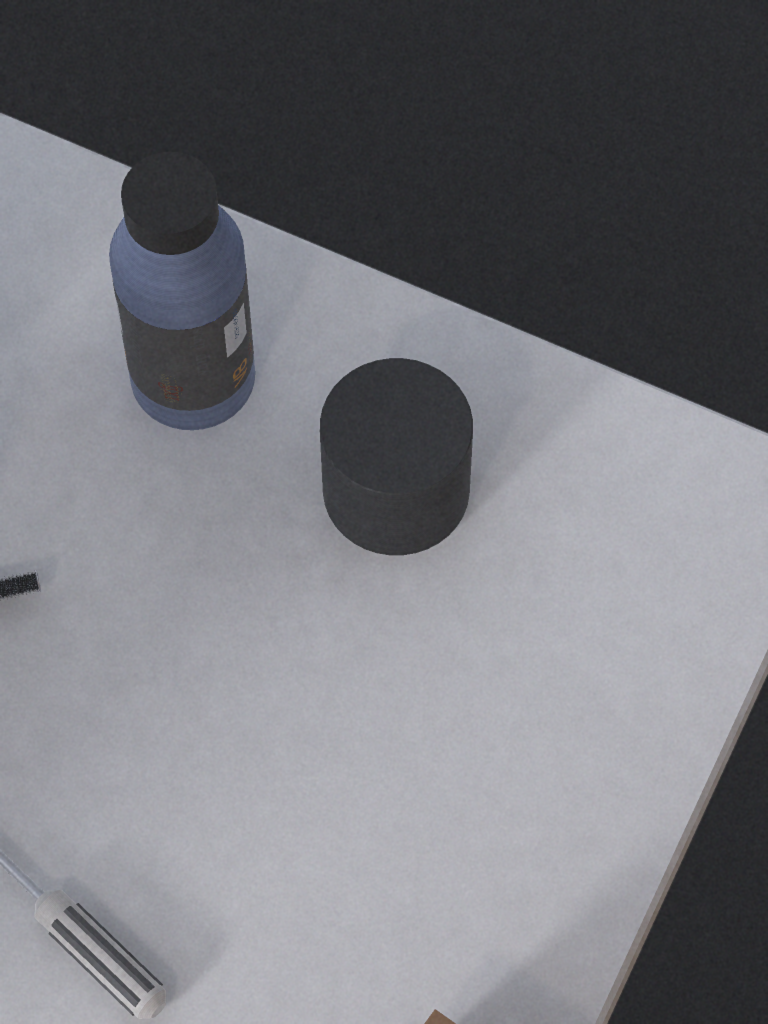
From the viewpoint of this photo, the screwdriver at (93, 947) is 0.919m away.
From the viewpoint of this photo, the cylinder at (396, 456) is 0.952m away.
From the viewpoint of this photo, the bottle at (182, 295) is 0.931m away.
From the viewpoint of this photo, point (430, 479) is 0.949m away.
